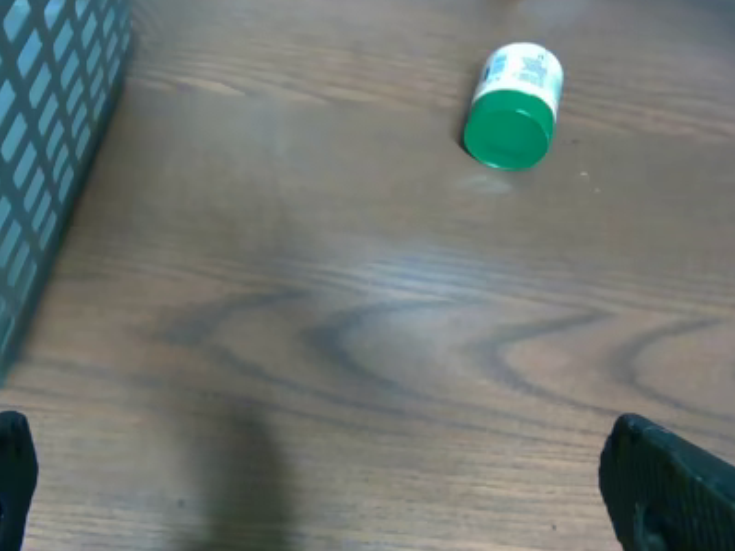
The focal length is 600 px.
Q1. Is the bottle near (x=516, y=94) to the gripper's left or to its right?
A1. right

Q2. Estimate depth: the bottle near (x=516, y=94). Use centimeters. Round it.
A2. approx. 45 cm

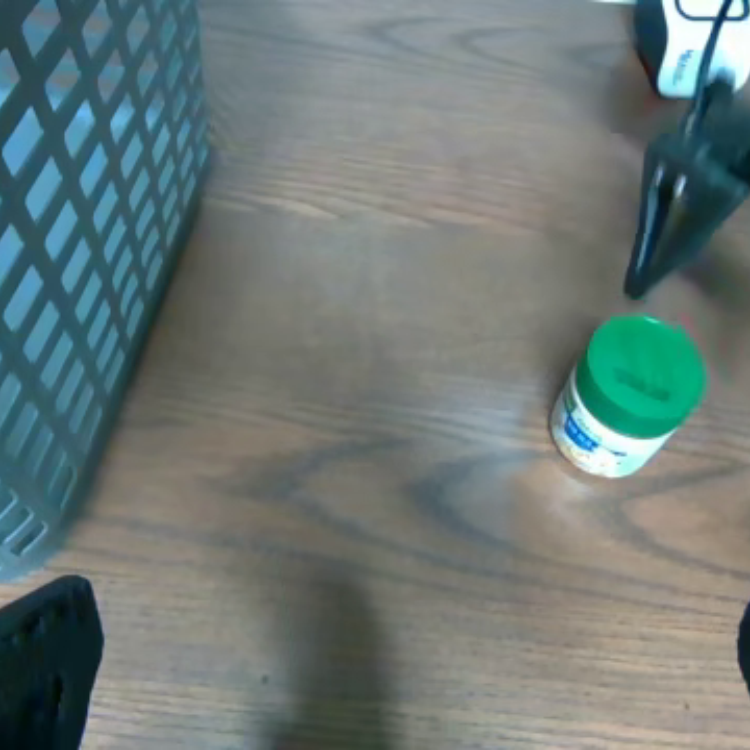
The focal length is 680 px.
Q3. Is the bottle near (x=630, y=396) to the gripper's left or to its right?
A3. right

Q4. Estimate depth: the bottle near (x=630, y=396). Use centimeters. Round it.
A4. approx. 35 cm

